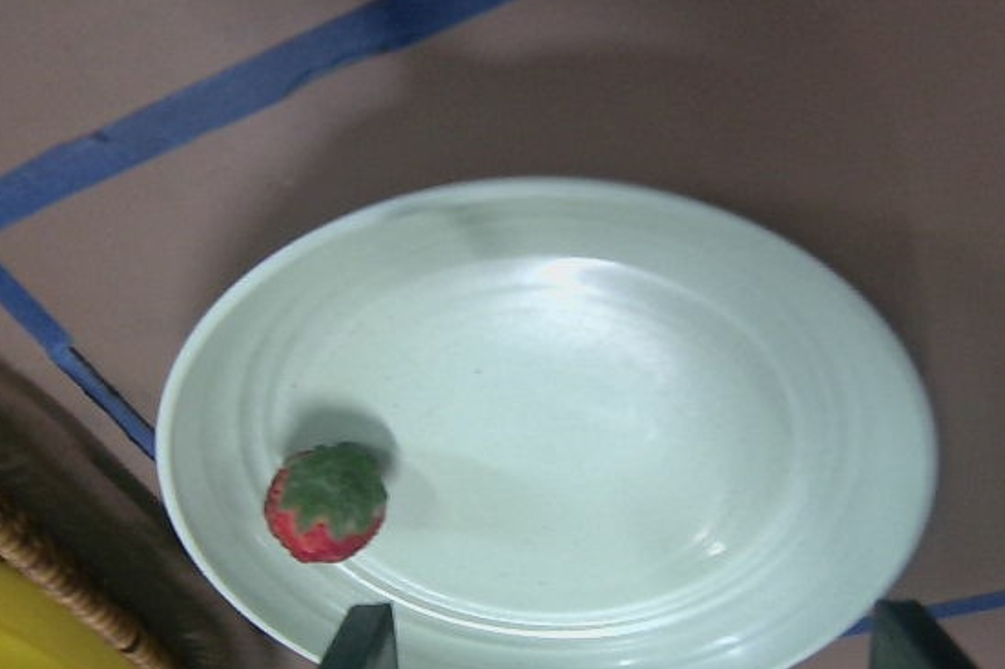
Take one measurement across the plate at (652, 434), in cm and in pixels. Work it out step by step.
Physical size ~ 18.8 cm
Edges: (157, 448), (934, 448)
Apparent size = 934 - 157 = 777 px
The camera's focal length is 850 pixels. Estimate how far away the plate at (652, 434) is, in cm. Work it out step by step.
Distance from the camera = focal length * physical size / apparent size = 850 * 18.8 / 777 = 20.6 cm
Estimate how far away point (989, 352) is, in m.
0.213
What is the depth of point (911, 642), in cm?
12.7
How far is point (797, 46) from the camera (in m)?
0.164
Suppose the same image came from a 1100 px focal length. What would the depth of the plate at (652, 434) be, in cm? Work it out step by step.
Distance from the camera = focal length * physical size / apparent size = 1100 * 18.8 / 777 = 26.6 cm
